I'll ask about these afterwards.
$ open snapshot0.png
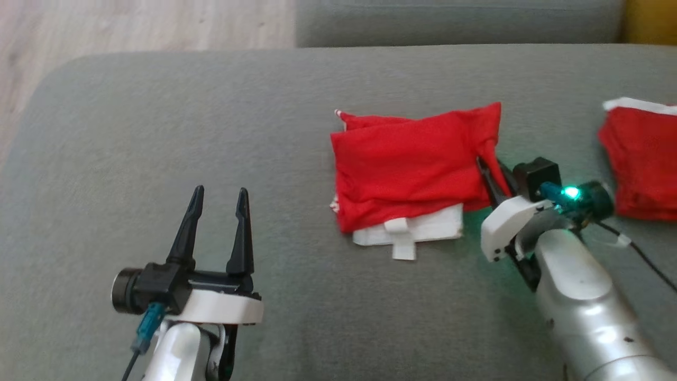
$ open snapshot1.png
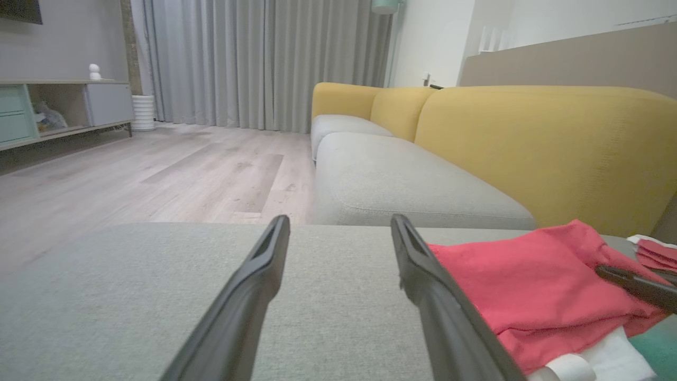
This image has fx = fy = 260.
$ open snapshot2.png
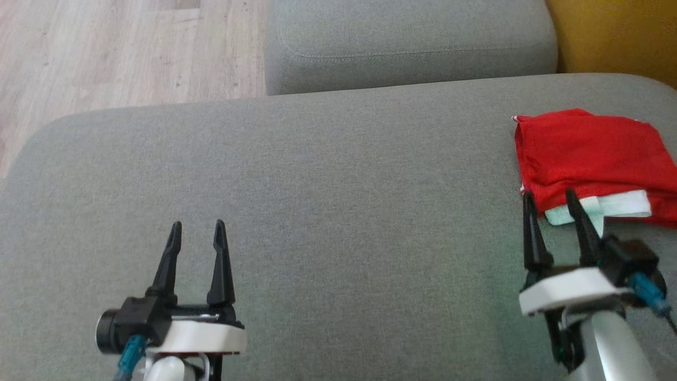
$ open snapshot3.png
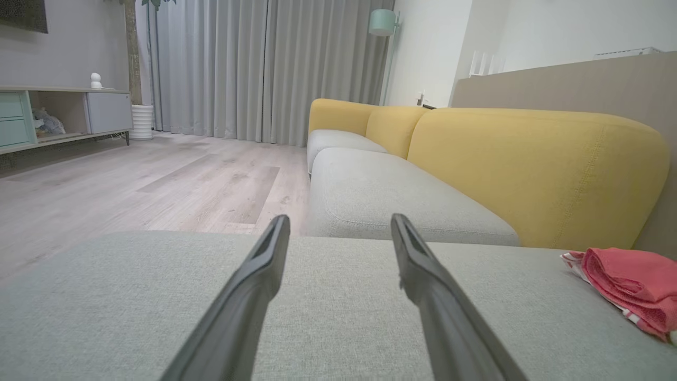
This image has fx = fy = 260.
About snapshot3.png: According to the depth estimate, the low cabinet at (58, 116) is 1.8 meters from the camera.
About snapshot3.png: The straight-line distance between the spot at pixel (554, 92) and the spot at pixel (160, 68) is 3.9 meters.
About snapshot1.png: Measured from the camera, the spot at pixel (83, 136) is 2.2 meters away.
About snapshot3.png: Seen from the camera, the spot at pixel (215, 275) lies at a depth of 0.3 meters.
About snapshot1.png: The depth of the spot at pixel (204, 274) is 0.3 meters.
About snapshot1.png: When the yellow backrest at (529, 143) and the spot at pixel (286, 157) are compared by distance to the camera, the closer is the yellow backrest at (529, 143).
